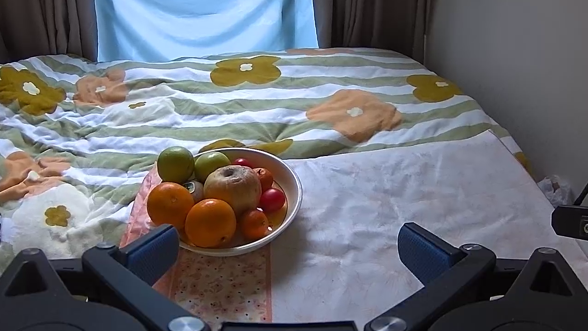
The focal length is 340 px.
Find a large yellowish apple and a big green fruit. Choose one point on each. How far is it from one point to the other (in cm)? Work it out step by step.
Large yellowish apple: at (237, 185), depth ≈ 40.7 cm
Big green fruit: at (208, 162), depth ≈ 46.6 cm
Difference across the image ≈ 5.5 cm
Depth difference = 46.6 - 40.7 = 5.9 cm
Distance = √(difference across the image² + depth difference²) = √(5.5² + 5.9²) = 8.1 cm
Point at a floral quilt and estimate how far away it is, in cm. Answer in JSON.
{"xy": [53, 143], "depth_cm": 91.5}
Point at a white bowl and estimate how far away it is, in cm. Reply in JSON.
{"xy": [283, 175], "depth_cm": 48.7}
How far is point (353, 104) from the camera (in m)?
1.076
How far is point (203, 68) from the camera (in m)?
1.283
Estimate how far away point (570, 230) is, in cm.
14.7
